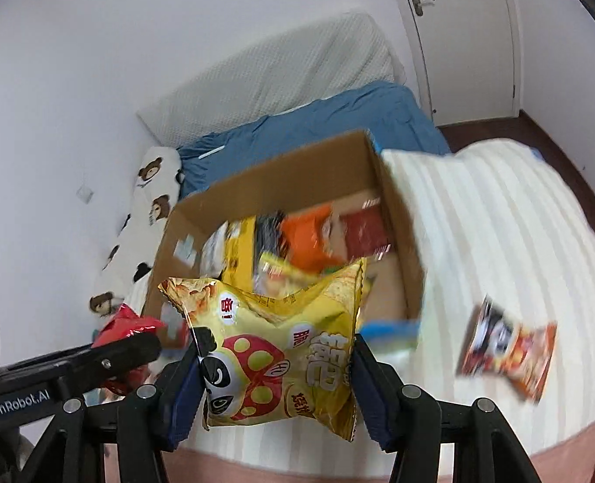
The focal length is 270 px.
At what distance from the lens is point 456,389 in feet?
0.669

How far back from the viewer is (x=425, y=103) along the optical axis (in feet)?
4.822

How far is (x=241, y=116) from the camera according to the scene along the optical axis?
4.897ft

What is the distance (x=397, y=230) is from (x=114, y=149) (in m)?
1.553

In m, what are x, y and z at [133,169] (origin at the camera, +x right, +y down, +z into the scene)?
(-0.944, -0.448, 1.333)

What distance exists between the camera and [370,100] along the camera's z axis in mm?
1168

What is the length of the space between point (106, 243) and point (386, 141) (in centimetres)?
132.5

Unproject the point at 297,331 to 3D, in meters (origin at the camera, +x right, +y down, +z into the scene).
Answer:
(0.000, 0.032, 0.093)

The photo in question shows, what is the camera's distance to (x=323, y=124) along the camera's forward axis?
1.209 m

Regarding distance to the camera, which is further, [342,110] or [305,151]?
[342,110]

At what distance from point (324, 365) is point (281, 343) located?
0.063 feet

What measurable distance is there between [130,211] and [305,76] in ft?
3.976

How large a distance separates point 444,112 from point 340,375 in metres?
1.973

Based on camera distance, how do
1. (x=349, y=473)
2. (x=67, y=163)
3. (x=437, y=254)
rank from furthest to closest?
(x=67, y=163)
(x=437, y=254)
(x=349, y=473)

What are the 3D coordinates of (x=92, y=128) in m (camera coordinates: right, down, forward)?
(-1.093, -0.664, 1.070)

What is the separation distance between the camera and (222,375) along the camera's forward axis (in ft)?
0.286

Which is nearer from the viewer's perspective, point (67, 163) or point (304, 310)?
point (304, 310)

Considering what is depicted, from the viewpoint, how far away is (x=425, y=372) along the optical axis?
23.1 centimetres

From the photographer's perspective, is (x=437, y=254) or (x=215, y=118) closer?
(x=437, y=254)

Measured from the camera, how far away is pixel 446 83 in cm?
132.7

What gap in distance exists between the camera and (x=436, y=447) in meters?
0.043

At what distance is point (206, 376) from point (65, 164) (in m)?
1.403

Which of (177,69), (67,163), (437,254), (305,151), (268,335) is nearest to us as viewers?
(268,335)
